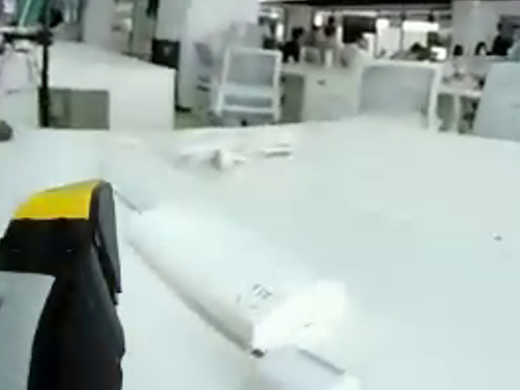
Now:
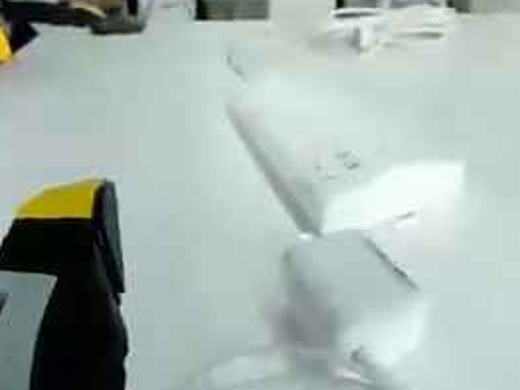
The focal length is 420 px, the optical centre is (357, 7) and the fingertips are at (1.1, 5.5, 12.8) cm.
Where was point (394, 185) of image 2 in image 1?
[301, 308]
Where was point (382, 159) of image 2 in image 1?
[287, 290]
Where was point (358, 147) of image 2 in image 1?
[263, 278]
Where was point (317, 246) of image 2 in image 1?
[273, 361]
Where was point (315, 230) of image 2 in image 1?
[250, 347]
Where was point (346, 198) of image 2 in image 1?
[267, 321]
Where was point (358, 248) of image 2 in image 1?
[297, 356]
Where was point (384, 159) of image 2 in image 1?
[289, 290]
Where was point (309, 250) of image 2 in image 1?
[269, 364]
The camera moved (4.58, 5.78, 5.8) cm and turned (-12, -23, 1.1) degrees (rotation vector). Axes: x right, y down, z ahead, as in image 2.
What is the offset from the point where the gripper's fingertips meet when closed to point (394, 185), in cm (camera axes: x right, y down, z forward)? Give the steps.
In image 1: (301, 308)
Lens distortion: too large to triangulate
Depth ~ 20.0 cm
Right of the camera ~ 1.9 cm
Down from the camera ~ 9.0 cm
Offset = (right, down, depth) - fingertips = (1.9, 9.0, 20.0) - (1.1, 5.5, 12.8) = (0.8, 3.5, 7.2) cm
Between the fingers? no
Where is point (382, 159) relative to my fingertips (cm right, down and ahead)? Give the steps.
In image 1: (287, 290)
Lens distortion: too large to triangulate
Depth ~ 21.4 cm
Right of the camera ~ 1.3 cm
Down from the camera ~ 8.1 cm
Offset = (right, down, depth) - fingertips = (1.3, 8.1, 21.4) - (1.1, 5.5, 12.8) = (0.2, 2.6, 8.6) cm
Between the fingers? no
